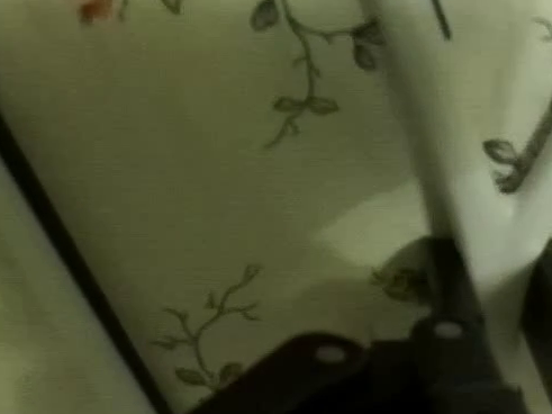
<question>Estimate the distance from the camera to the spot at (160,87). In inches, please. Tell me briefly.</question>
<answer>Maybe 5.6 inches.</answer>
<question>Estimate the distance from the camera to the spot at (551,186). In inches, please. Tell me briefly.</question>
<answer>Maybe 6.1 inches.</answer>
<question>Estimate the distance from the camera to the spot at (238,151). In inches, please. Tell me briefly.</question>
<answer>Maybe 5.9 inches.</answer>
